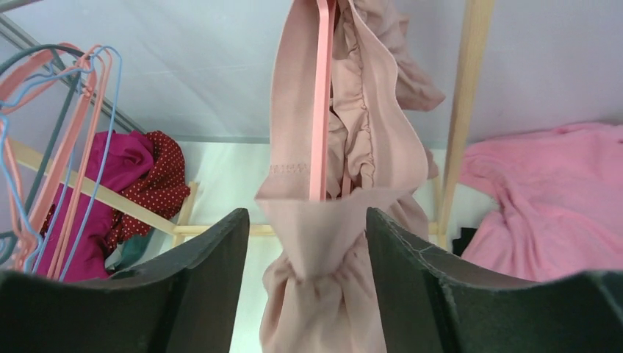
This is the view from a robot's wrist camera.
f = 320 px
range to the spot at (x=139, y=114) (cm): 90
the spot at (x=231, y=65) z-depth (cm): 64
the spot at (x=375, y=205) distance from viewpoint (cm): 19
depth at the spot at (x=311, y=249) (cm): 18
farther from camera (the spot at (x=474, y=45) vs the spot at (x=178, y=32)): spot at (x=178, y=32)
